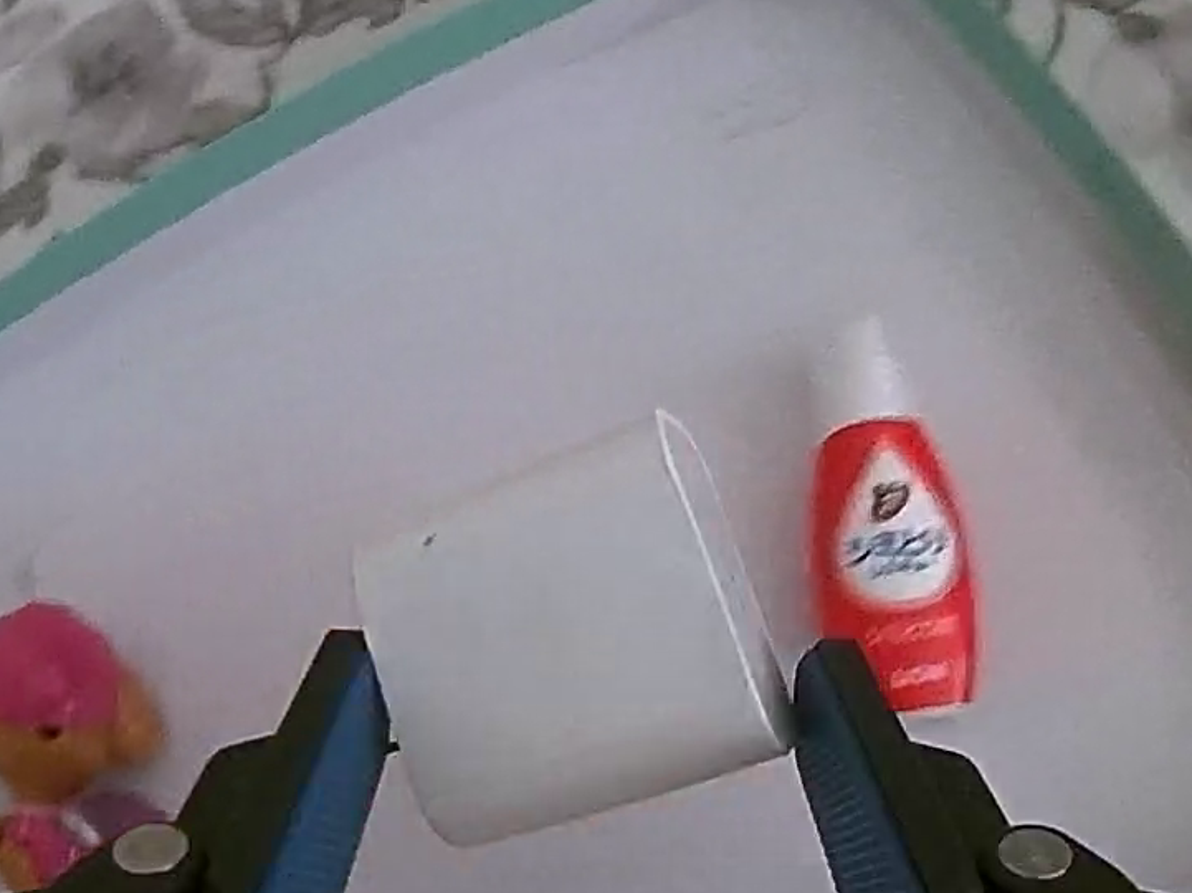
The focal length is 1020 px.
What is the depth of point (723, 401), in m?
0.20
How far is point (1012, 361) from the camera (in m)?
0.19
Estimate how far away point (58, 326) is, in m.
0.24
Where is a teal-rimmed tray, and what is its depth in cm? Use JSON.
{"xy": [1143, 200], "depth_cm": 16.7}
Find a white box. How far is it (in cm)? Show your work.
Location: (564, 647)
Opposite edges: (502, 483), (630, 804)
Size in pixels = √((630 − 502)² + (804 − 483)²) = 346 px
Actual size ≈ 3.8 cm
Distance from the camera = focal length × actual size ÷ size in pixels = 1020 × 3.8 ÷ 346 = 11.2 cm
